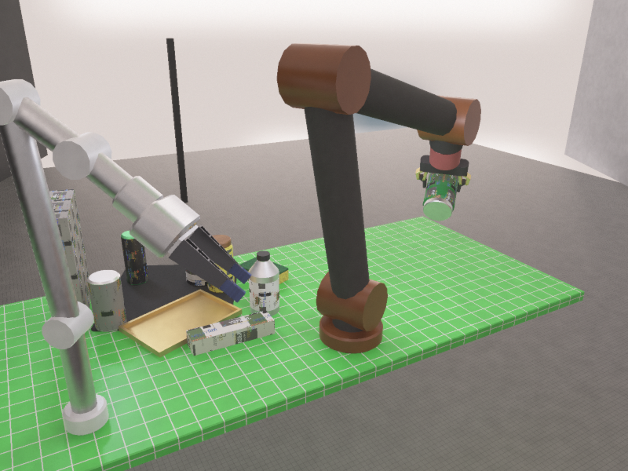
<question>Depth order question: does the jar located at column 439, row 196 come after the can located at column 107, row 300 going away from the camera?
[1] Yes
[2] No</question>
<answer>[1]</answer>
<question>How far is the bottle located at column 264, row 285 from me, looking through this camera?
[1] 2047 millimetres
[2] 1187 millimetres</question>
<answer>[2]</answer>
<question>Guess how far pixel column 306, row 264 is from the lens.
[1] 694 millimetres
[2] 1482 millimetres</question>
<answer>[2]</answer>
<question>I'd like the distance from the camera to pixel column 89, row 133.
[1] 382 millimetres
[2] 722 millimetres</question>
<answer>[2]</answer>
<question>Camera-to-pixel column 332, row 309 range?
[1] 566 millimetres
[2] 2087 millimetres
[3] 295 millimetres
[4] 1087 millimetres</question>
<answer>[4]</answer>
